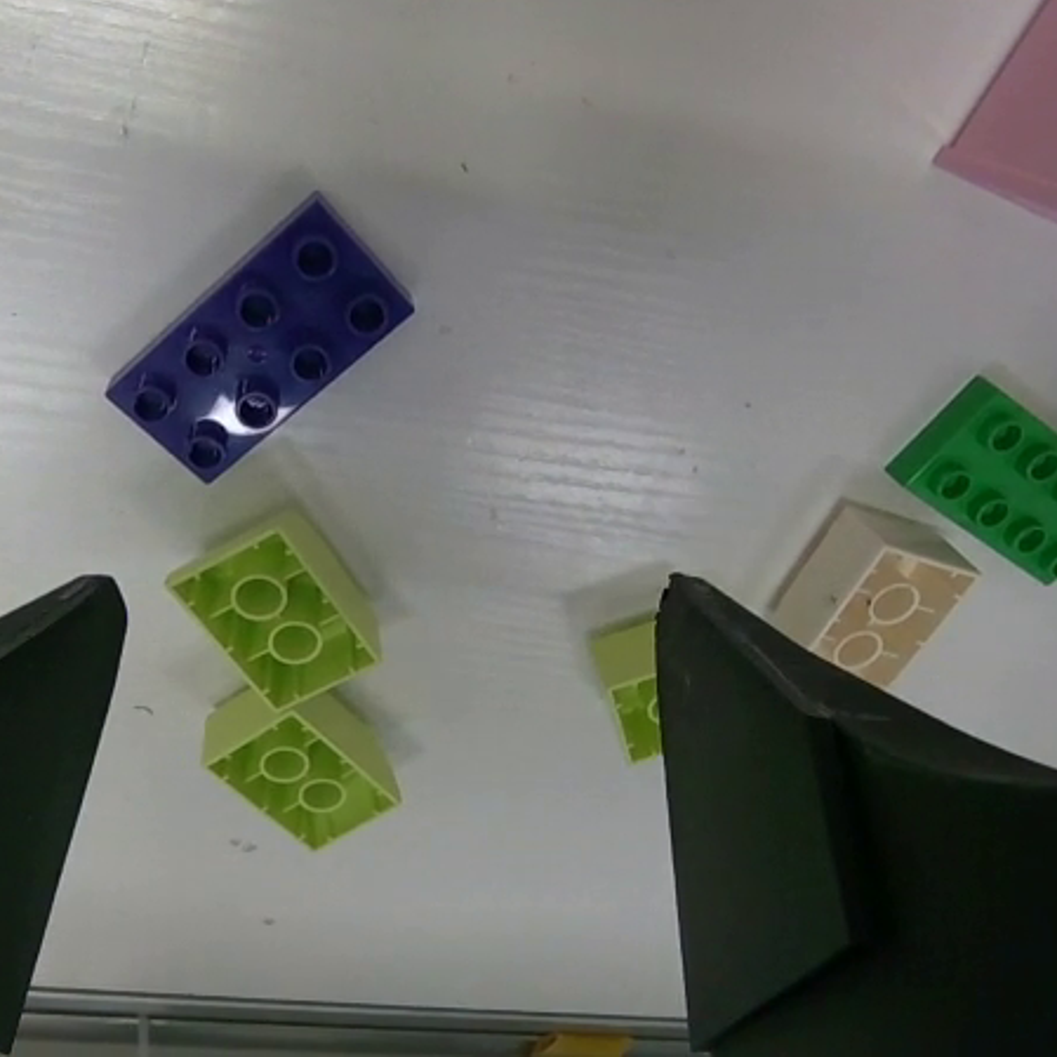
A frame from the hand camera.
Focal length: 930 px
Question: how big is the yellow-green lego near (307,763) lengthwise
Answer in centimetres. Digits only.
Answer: 5.3

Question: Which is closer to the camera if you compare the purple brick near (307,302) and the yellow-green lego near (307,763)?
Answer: purple brick

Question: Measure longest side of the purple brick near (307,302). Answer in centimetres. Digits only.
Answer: 6.3

